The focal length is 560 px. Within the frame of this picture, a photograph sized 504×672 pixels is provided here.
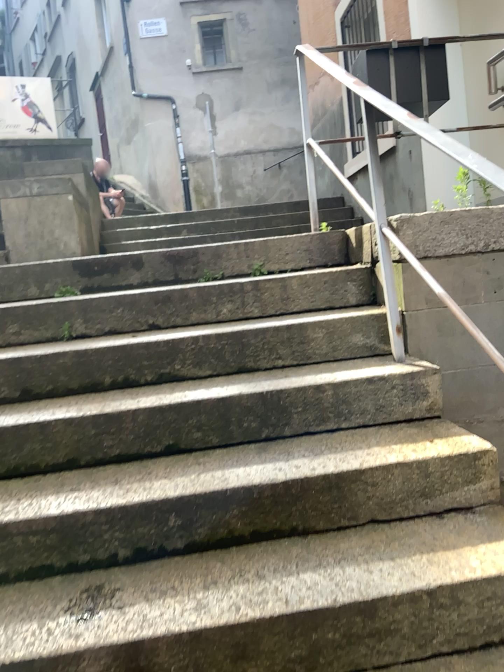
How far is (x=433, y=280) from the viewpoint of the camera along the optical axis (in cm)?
183

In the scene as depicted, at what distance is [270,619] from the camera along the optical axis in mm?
1196

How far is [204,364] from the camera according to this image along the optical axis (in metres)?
2.05

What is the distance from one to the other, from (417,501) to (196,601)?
655 millimetres

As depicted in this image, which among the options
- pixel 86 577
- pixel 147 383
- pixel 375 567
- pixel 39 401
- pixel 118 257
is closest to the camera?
pixel 375 567

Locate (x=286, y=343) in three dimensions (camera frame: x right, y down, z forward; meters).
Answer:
(0.13, 0.06, 2.09)

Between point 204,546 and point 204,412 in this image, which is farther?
point 204,412

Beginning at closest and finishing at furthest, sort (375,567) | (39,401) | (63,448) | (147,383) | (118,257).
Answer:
(375,567), (63,448), (39,401), (147,383), (118,257)

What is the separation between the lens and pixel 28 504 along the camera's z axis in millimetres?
1481

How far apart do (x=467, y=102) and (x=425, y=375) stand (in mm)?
2958

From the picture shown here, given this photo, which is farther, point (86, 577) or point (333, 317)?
point (333, 317)

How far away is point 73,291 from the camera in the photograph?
2.59m

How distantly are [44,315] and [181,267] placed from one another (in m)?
0.67

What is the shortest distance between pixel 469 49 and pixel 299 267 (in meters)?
2.51

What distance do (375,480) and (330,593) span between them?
354 millimetres

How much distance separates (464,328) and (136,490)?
39.6 inches

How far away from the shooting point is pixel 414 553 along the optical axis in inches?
53.1

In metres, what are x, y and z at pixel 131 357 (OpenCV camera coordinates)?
(-0.43, 0.10, 2.04)

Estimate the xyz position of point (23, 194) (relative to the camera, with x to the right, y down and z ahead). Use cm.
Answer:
(-160, -95, 396)

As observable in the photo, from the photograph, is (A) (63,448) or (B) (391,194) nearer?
(A) (63,448)

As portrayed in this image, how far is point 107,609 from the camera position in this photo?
1.26m

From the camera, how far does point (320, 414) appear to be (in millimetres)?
1798

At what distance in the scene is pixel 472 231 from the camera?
2.10 metres
